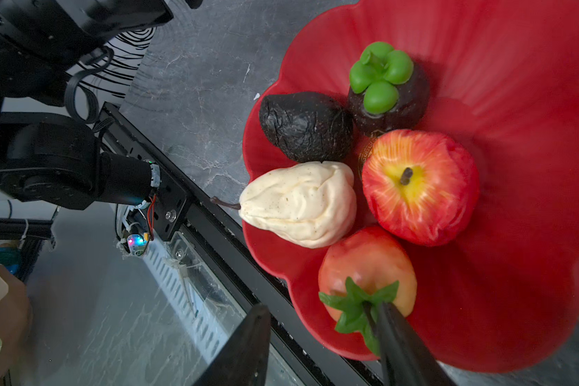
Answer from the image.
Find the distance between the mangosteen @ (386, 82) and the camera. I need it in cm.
Approximately 15.5 centimeters.
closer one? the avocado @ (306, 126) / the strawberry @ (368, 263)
The strawberry.
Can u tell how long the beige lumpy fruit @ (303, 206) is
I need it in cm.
Approximately 8.2 centimeters.
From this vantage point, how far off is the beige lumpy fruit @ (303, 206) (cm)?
Approximately 15.3 centimeters.
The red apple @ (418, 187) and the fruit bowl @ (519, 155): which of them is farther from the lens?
The fruit bowl.
